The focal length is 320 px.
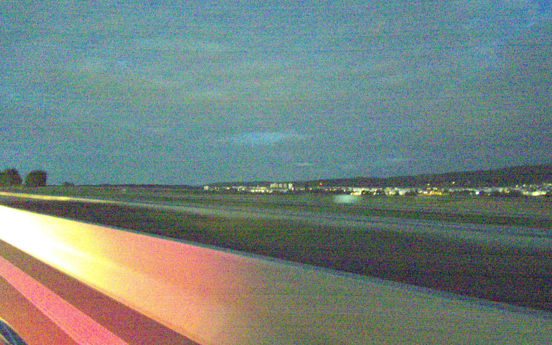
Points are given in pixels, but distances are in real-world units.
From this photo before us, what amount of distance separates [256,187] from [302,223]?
420 inches

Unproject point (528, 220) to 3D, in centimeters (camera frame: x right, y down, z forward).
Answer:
(1286, 241, 1681)

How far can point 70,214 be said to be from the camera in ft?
27.0

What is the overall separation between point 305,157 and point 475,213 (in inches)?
555

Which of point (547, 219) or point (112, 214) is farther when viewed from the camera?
point (547, 219)

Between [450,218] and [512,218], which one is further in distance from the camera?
[450,218]

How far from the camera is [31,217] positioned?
7071mm

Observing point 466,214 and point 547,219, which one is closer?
point 547,219

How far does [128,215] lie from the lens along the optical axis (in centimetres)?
798

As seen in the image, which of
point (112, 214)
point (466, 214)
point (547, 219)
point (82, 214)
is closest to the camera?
point (82, 214)

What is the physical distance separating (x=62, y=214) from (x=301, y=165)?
2297 centimetres

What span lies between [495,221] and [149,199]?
36.5 meters

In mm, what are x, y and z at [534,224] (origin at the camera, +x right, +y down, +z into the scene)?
(12945, 2522, 16495)

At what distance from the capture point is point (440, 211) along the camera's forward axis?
19.4m

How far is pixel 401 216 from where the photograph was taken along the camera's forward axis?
67.8 feet

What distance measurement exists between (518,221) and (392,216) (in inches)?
250

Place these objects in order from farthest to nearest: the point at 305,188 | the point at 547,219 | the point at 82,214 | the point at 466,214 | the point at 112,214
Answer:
1. the point at 305,188
2. the point at 466,214
3. the point at 547,219
4. the point at 112,214
5. the point at 82,214

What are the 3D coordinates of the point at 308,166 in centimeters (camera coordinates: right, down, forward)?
(292, -54, 2874)

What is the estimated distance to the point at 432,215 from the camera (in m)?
19.6

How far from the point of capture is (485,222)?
700 inches

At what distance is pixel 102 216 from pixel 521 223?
19.3 meters

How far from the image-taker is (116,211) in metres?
9.41

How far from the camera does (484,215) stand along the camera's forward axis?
59.2 ft
